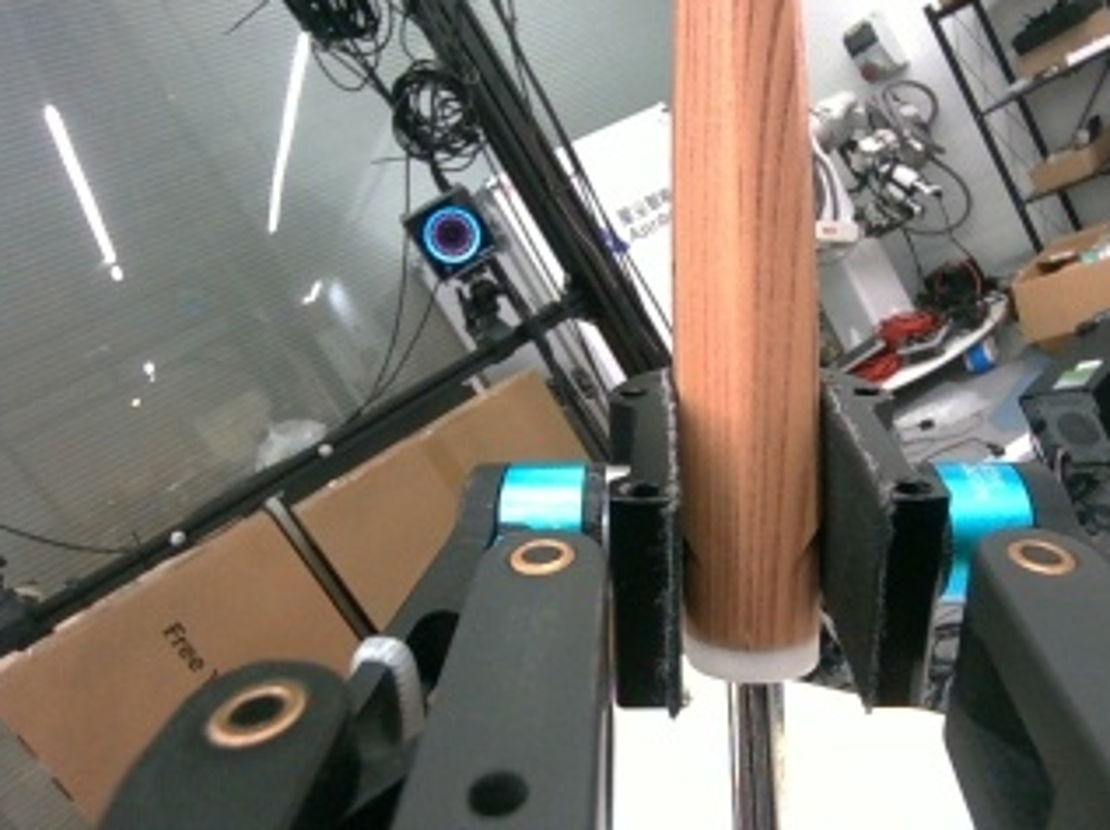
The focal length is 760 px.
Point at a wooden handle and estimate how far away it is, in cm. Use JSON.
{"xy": [744, 208], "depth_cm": 9.3}
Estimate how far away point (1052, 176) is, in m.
2.781
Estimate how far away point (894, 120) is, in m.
3.104
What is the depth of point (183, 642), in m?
1.739
